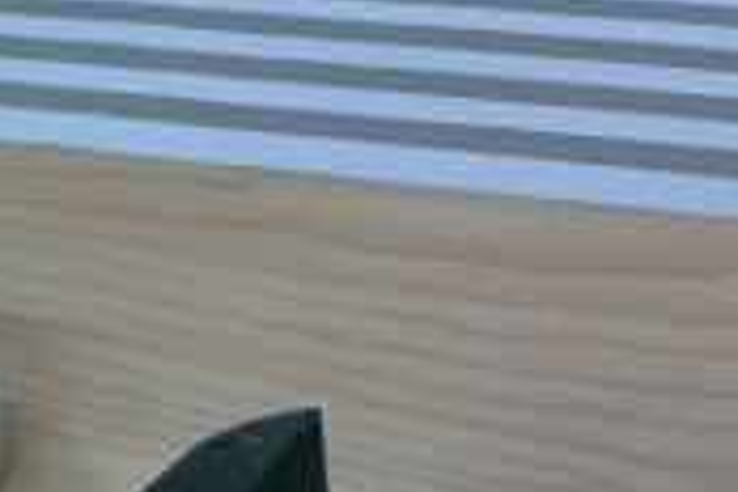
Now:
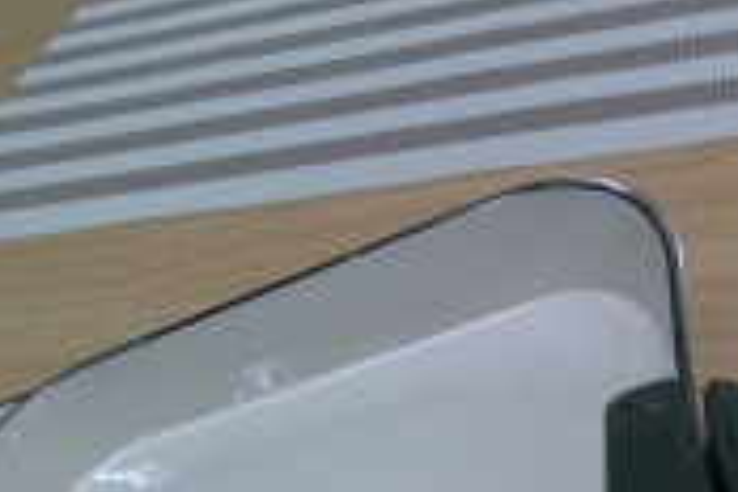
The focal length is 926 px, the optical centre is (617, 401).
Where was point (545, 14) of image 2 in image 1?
[200, 1]
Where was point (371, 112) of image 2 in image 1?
[1, 58]
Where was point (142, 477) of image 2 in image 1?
out of view
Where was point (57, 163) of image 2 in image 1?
out of view
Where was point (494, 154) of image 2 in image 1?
[77, 131]
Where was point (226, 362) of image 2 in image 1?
out of view
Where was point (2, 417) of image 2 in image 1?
out of view
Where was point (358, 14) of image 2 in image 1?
out of view
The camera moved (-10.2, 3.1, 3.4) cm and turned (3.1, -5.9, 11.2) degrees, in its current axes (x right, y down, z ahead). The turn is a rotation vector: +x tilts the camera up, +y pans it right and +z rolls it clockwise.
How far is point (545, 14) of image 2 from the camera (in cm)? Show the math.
Match in image 1: (200, 1)
Lens distortion: small
With the camera's turn undone = (200, 1) rotated by (-3.1, 5.9, -11.2) degrees = (256, 148)
Shift in x = 256 - 545 = -289 px
Pixels from centre = 256 - 617 = -361 px
Depth = (focal length · move right - pixels from centre · move ahead) / shift = (926 · (-10.2) - (-361) · 3.4) / (-289) = (-9445.2 - (-1227.4)) / (-289) = -8217.8 / (-289) = 28.4 cm
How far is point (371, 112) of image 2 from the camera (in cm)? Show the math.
Match in image 1: (1, 58)
Lens distortion: too large to triangulate
Depth by eye ≈ 27.1 cm
